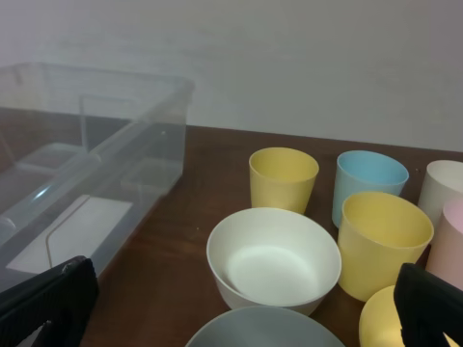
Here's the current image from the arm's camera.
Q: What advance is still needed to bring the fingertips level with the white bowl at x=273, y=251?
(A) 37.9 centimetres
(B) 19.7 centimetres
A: (B) 19.7 centimetres
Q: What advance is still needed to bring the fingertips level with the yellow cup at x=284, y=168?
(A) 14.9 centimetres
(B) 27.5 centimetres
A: (B) 27.5 centimetres
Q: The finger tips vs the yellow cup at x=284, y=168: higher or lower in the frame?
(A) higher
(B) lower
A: (B) lower
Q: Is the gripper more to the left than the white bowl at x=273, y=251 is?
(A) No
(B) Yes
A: (B) Yes
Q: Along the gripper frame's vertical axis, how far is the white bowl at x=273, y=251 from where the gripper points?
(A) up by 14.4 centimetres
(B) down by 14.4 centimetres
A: (B) down by 14.4 centimetres
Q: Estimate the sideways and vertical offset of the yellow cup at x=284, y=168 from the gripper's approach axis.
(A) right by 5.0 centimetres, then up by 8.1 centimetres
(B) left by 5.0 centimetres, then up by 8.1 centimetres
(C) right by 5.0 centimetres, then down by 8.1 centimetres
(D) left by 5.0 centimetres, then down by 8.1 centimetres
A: (C) right by 5.0 centimetres, then down by 8.1 centimetres
